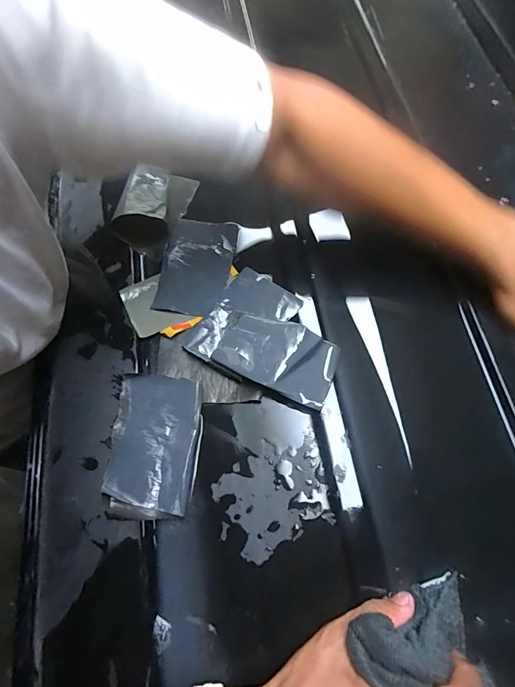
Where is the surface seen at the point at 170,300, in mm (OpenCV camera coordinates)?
(-92, -46, 392)

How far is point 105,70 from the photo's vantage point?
0.723 ft

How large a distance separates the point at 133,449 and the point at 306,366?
0.17m

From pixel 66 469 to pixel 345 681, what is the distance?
0.27 m

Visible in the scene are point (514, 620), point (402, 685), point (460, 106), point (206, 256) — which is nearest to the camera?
point (402, 685)

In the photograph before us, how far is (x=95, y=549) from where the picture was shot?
30.9cm

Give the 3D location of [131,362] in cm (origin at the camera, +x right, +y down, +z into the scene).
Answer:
(-12.4, 1.9, 36.8)

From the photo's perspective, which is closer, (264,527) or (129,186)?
(264,527)

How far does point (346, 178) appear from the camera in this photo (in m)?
0.31

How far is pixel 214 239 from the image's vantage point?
1.372 feet

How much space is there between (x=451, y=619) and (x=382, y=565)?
0.05 m

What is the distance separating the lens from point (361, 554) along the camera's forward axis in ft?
0.99

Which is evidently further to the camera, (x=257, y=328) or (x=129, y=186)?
(x=129, y=186)

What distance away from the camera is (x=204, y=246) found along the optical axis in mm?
419

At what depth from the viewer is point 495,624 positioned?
0.901 ft

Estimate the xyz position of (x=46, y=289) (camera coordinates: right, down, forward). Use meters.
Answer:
(-0.173, -0.044, 0.306)

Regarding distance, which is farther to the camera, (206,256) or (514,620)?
(206,256)

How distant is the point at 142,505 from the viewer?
1.029 ft

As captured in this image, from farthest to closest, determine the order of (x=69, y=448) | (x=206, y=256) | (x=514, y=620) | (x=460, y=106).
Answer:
(x=460, y=106), (x=206, y=256), (x=69, y=448), (x=514, y=620)

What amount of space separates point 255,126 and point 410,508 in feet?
1.08

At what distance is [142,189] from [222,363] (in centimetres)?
23.0

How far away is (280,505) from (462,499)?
16.0 centimetres

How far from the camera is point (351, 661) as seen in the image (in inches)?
9.38
